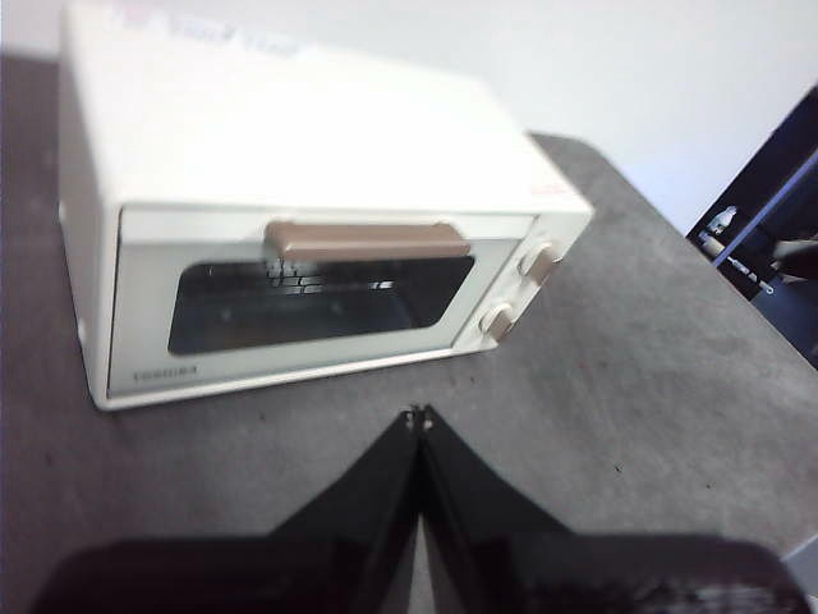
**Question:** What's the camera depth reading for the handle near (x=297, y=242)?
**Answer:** The handle near (x=297, y=242) has a depth from the camera of 32.3 centimetres.

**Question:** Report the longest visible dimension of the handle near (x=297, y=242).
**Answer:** Judging from the image, the handle near (x=297, y=242) is about 13.1 centimetres long.

